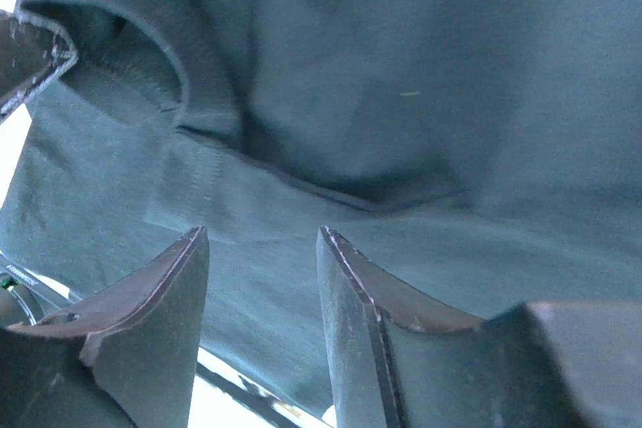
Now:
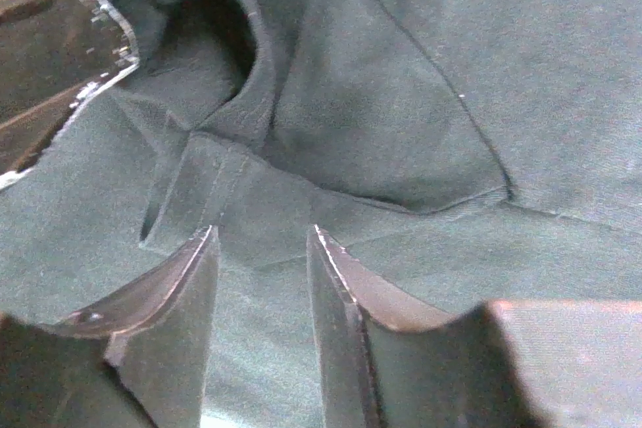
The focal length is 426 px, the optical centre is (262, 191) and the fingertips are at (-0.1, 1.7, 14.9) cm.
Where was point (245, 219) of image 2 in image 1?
[231, 203]
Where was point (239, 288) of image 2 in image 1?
[241, 255]
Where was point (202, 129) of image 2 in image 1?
[176, 127]
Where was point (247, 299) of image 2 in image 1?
[251, 266]
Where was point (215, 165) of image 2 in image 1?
[195, 158]
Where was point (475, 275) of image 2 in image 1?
[457, 268]
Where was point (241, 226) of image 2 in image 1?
[229, 209]
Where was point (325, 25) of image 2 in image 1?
[272, 30]
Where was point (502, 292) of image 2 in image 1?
[482, 284]
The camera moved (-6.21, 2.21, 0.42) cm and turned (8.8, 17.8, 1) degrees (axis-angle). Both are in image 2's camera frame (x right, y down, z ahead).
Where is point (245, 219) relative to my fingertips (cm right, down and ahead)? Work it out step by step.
Match in image 1: (231, 203)
Lens distortion: small
With the camera's turn undone = (231, 203) rotated by (-8.8, -17.8, -1) degrees = (89, 275)
Parallax in x = 89 - 245 = -156 px
Pixels from centre = 89 - 262 = -173 px
Depth = (focal length * move right - pixels from centre * move ahead) / parallax = (426 * (-6.21) - (-173) * 0.42) / (-156) = (-2645.46 - (-72.66)) / (-156) = -2572.8 / (-156) = 16.5 cm
Right of the camera = (x - centre x) * depth / focal length = (245 - 262) * 16.5 / 426 = -0.7 cm
Down from the camera = (y - centre y) * depth / focal length = (219 - 191) * 16.5 / 426 = 1.1 cm
From the fingertips = (right, down, depth) - fingertips = (-0.7, 1.1, 16.5) - (-0.1, 1.7, 14.9) = (-0.6, -0.6, 1.6) cm
If I closed now, would that point be between the fingertips? maybe
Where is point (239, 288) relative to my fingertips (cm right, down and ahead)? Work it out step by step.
Match in image 1: (241, 255)
Lens distortion: small
With the camera's turn undone = (241, 255) rotated by (-8.8, -17.8, -1) degrees = (100, 333)
Parallax in x = 100 - 239 = -139 px
Pixels from centre = 100 - 262 = -162 px
Depth = (focal length * move right - pixels from centre * move ahead) / parallax = (426 * (-6.21) - (-162) * 0.42) / (-139) = (-2645.46 - (-68.04)) / (-139) = -2577.42 / (-139) = 18.5 cm
Right of the camera = (x - centre x) * depth / focal length = (239 - 262) * 18.5 / 426 = -1.0 cm
Down from the camera = (y - centre y) * depth / focal length = (288 - 191) * 18.5 / 426 = 4.2 cm
From the fingertips = (right, down, depth) - fingertips = (-1.0, 4.2, 18.5) - (-0.1, 1.7, 14.9) = (-0.9, 2.5, 3.6) cm
If I closed now, would that point be between the fingertips? no
